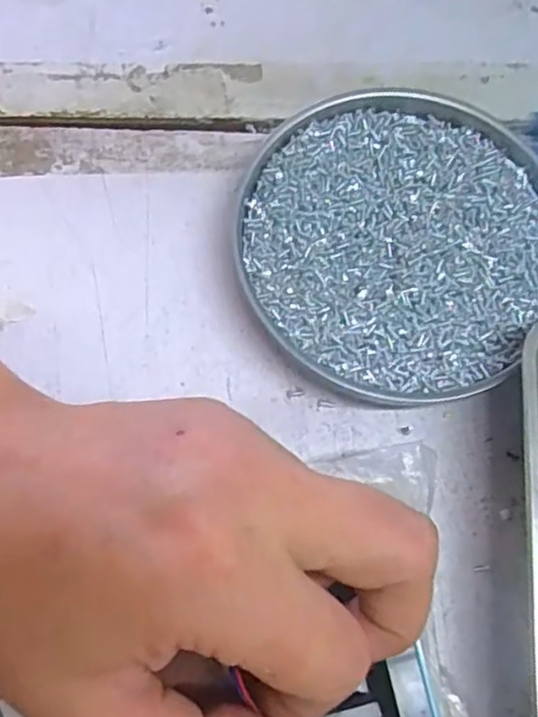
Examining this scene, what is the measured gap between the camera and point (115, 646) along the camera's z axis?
137 millimetres

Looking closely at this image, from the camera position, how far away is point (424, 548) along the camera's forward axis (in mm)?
159

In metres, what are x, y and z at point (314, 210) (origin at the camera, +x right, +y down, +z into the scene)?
(0.019, -0.062, 0.283)

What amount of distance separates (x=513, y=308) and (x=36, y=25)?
25.1 cm

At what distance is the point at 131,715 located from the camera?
0.150 m

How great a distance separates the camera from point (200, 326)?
10.96 inches

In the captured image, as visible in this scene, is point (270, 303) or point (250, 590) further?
point (270, 303)

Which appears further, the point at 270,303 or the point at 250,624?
the point at 270,303

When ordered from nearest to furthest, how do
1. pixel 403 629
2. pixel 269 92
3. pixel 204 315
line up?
pixel 403 629 < pixel 204 315 < pixel 269 92

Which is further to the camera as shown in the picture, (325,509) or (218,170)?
(218,170)

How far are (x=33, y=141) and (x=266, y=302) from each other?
13.3 cm

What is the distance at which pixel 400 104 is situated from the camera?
0.975 ft

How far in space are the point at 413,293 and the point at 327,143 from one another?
75 millimetres

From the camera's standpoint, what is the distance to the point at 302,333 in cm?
26.6

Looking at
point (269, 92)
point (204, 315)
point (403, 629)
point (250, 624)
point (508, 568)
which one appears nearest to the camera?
point (250, 624)

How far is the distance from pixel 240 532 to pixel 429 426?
147mm

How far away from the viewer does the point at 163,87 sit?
31.0 cm

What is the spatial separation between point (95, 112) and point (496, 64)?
0.190 metres

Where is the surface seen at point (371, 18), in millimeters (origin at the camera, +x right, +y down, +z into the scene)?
(50, -165, 329)

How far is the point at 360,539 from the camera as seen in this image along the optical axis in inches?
6.05

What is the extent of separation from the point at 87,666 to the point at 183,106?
0.243m

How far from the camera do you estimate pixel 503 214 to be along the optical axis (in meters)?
0.283

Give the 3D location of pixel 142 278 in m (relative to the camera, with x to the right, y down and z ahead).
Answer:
(-0.053, -0.034, 0.287)
